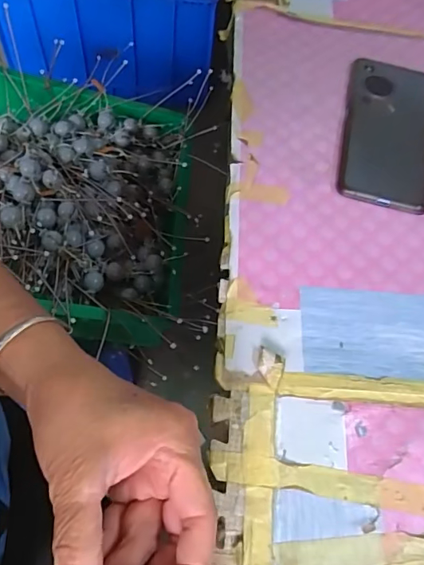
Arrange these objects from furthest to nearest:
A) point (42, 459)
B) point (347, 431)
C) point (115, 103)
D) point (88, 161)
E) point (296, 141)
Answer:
point (115, 103)
point (88, 161)
point (296, 141)
point (347, 431)
point (42, 459)

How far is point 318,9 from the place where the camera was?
0.48 m

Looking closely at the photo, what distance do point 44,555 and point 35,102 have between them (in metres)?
0.59

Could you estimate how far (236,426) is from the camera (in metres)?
0.30

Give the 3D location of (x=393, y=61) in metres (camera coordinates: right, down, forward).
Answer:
(0.179, -0.218, 0.458)

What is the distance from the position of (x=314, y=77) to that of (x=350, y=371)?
0.28 m

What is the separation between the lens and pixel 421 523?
0.29 meters

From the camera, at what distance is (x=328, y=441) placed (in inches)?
11.90

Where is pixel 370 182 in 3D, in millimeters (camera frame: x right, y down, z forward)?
(131, -83, 386)

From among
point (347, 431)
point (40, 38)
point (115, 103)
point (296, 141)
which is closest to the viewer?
point (347, 431)

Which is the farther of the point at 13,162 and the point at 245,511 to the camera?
the point at 13,162

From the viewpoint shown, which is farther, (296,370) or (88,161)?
(88,161)

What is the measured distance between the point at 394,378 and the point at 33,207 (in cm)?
46.7

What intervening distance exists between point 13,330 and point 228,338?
14.1cm

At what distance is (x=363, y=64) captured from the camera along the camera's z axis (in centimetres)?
44.7

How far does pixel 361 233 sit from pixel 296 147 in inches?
3.80

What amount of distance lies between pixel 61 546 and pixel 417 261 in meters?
0.31

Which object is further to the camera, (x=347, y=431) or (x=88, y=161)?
(x=88, y=161)

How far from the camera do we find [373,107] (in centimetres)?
42.0

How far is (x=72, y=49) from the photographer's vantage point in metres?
1.22

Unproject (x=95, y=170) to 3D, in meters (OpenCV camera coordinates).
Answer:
(-0.154, -0.148, 0.614)

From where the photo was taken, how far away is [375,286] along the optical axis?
356 mm

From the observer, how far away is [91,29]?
3.866 feet
